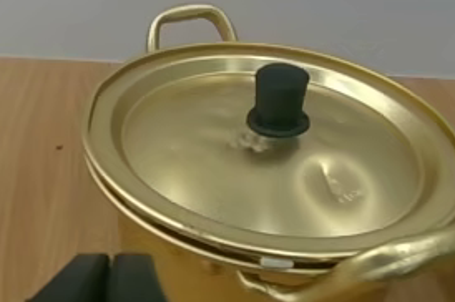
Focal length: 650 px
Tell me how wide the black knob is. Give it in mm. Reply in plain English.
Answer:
The estimated width of the black knob is 20 mm.
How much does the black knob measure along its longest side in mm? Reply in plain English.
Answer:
Measured end to end, the black knob is approximately 32 mm.
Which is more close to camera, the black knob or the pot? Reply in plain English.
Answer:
Between the black knob and the pot, the lens is nearest to the pot.
